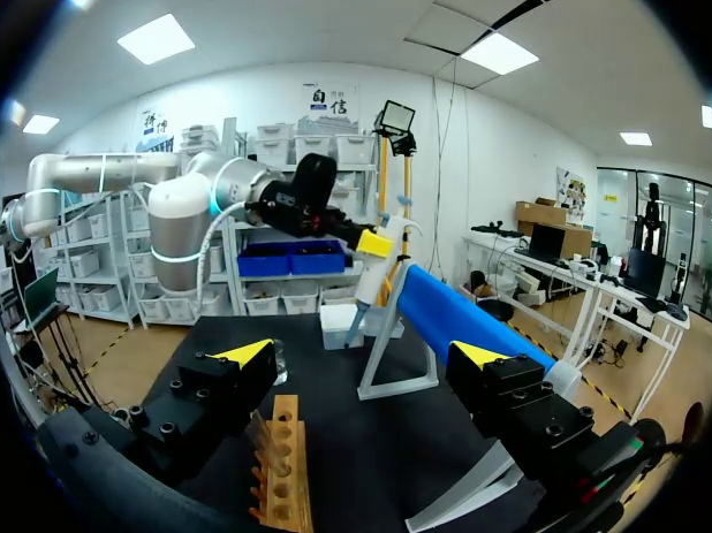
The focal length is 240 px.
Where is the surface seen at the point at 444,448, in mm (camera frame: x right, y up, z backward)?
(138, -294, -290)

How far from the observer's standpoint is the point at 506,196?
2.66 meters

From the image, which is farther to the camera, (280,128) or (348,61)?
(348,61)

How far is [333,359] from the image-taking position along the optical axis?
54.5 cm

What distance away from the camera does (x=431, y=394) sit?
1.374ft

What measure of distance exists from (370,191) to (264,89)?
1.55 meters

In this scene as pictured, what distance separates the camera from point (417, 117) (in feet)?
7.21

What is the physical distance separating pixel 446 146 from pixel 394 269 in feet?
5.02

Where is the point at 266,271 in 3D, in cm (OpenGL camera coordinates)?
(-68.2, -3.7, -177.4)

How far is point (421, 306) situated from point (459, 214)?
2632mm

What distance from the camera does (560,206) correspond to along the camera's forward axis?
9.559 feet

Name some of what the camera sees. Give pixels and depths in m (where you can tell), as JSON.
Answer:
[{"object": "rack", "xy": [283, 462]}, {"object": "pipette", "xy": [370, 279], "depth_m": 0.315}]

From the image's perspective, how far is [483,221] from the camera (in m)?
2.69

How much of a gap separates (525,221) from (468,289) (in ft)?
4.42

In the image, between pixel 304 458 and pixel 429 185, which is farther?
pixel 429 185

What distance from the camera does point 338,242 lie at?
7.562 ft

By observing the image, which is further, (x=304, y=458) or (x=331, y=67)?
(x=331, y=67)

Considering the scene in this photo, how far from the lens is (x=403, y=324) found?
26.85 inches
